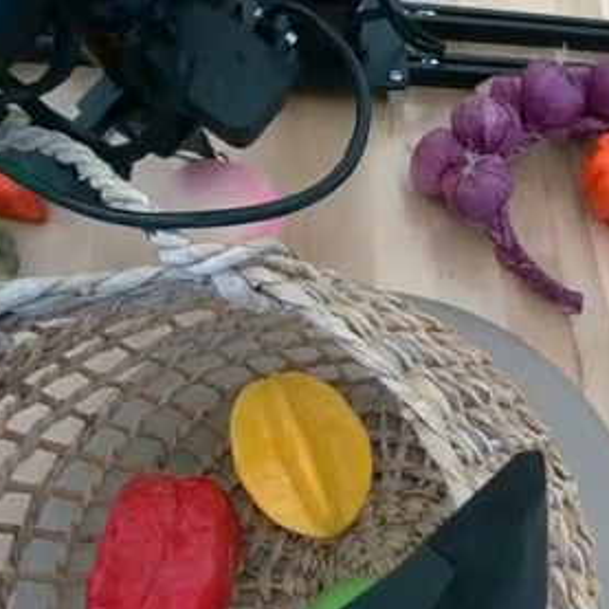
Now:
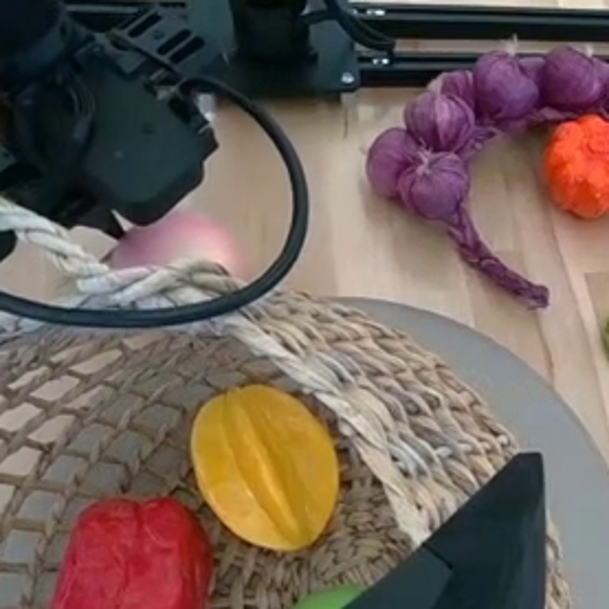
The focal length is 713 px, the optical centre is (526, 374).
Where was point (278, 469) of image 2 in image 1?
[316, 455]
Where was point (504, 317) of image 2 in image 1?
[537, 321]
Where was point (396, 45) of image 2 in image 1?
[446, 47]
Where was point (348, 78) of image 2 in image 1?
[397, 75]
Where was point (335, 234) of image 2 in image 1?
[376, 230]
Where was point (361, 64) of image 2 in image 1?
[410, 63]
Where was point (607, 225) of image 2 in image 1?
out of view
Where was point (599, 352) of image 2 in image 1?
out of view
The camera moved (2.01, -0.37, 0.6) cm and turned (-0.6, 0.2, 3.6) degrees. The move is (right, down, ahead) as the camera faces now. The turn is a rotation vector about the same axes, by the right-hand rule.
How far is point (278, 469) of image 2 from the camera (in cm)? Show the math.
Same point in image 1: (316, 455)
Lens distortion: small
With the camera's turn undone = (316, 455) rotated by (0.6, -0.2, -3.6) degrees = (319, 461)
Parallax in x = 319 - 278 = 41 px
Pixels from centre = 319 - 526 = -207 px
Depth = (focal length × move right - pixels from centre × move ahead) / parallax = (713 × 2.01 - (-207) × 0.6) / 41 = (1433.13 - (-124.2)) / 41 = 1557.33 / 41 = 38.0 cm
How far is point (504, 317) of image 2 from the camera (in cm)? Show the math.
Same point in image 1: (537, 321)
Lens distortion: small
With the camera's turn undone = (537, 321) rotated by (0.6, -0.2, -3.6) degrees = (531, 313)
Parallax in x = 531 - 504 = 27 px
Pixels from centre = 531 - 526 = 5 px
Depth = (focal length × move right - pixels from centre × move ahead) / parallax = (713 × 2.01 - 5 × 0.6) / 27 = (1433.13 - 3) / 27 = 1430.13 / 27 = 53.0 cm
